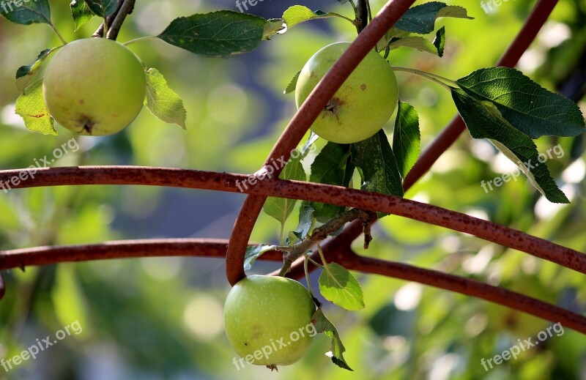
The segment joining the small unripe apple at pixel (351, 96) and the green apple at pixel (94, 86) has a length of 16 centimetres.
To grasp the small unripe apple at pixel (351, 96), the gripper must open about 6 centimetres.
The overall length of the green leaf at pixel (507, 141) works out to 10 centimetres.
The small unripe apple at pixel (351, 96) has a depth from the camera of 62 centimetres.
